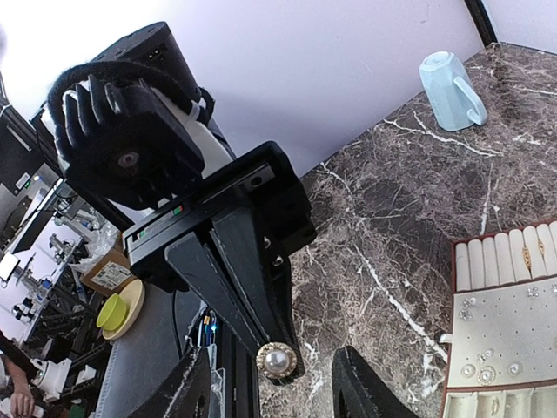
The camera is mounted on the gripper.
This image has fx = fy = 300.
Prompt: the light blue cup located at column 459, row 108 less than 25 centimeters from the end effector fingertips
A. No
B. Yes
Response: A

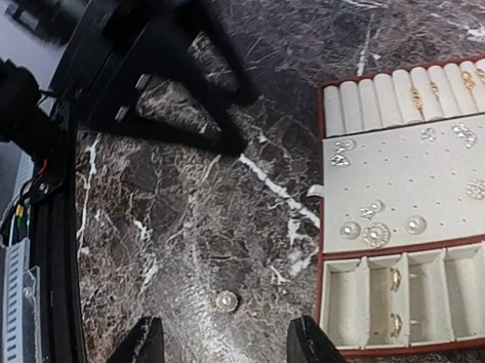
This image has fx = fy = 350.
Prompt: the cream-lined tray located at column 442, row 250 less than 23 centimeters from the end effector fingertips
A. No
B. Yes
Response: B

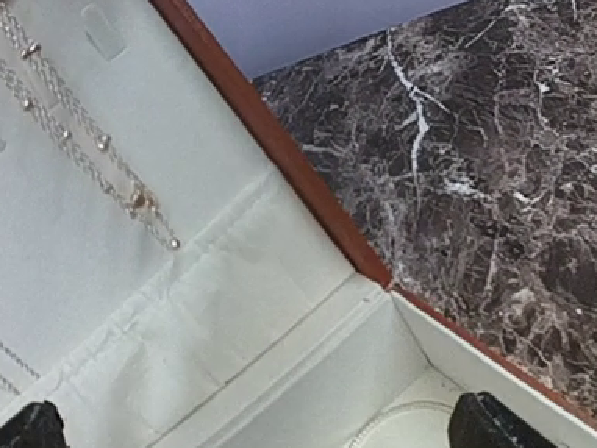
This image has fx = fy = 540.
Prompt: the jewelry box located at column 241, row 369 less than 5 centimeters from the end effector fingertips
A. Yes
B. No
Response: B

